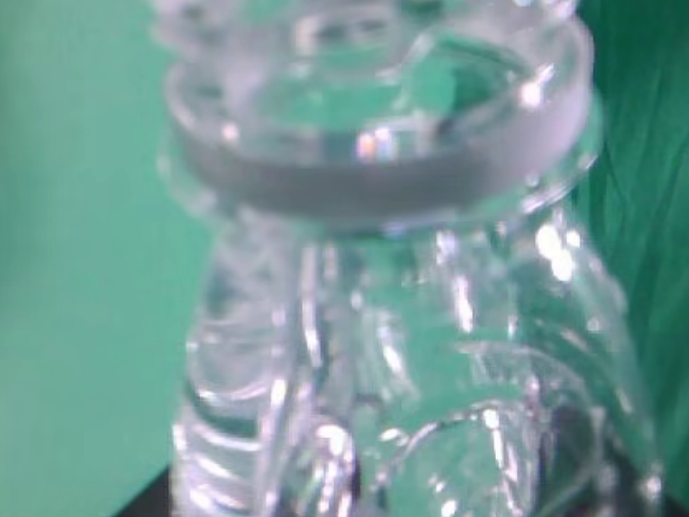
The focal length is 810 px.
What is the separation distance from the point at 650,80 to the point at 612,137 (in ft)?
0.12

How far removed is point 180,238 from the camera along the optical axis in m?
0.25

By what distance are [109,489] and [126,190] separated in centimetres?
8.6

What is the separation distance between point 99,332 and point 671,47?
1.080 feet

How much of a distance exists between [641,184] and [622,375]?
0.10m

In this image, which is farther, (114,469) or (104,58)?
(114,469)

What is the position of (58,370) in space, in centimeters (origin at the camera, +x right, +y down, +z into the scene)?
(-7.4, 2.9, 21.9)

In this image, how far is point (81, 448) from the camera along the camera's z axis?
0.23 meters

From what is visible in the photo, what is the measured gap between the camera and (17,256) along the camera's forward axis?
0.20 m

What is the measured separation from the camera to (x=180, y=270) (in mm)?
255

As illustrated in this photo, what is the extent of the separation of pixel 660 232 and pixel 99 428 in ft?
0.96

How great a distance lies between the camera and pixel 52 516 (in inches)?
8.86

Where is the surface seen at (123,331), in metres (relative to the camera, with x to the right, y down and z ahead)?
(-0.062, 0.020, 0.237)

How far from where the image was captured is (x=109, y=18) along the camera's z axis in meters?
0.22

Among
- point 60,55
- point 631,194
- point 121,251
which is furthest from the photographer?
point 631,194

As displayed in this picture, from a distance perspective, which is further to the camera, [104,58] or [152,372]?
[152,372]

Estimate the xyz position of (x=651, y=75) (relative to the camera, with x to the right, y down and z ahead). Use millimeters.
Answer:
(162, -97, 416)

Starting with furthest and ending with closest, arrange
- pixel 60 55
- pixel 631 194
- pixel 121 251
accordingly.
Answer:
pixel 631 194 > pixel 121 251 > pixel 60 55

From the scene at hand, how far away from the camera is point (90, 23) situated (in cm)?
21.0

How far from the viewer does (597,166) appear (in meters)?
0.42

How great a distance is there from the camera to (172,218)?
9.74 inches

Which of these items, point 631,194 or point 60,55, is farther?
point 631,194

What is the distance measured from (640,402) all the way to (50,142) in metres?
0.31
